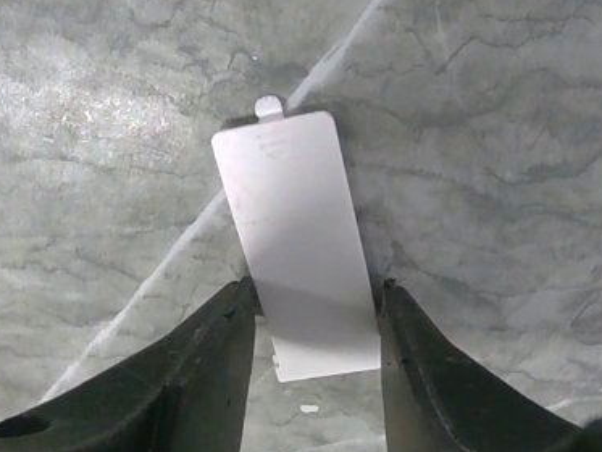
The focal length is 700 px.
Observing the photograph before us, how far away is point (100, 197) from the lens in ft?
0.476

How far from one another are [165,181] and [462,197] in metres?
0.060

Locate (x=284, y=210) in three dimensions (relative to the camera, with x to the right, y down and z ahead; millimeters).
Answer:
(-3, -3, 141)

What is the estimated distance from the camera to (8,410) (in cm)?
17.6

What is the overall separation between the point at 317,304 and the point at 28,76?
2.88 inches

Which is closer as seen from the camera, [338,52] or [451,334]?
[338,52]

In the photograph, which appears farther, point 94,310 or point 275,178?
point 94,310

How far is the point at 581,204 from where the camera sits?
0.137 meters

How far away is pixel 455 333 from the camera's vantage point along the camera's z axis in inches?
6.07

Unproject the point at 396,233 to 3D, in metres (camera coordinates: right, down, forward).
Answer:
(0.020, 0.001, 0.144)

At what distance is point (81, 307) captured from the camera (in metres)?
0.159

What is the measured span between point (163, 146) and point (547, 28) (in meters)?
0.075

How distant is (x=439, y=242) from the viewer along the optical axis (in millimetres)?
144

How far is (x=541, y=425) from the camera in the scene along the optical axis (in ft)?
0.240

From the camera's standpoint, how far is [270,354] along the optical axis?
16.2 centimetres

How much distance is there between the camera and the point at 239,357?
129 millimetres

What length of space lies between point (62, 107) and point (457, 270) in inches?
3.38

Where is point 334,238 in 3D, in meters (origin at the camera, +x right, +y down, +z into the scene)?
(0.007, 0.002, 0.144)

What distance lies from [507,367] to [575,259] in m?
0.031

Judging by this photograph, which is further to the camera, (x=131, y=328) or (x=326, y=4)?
(x=131, y=328)
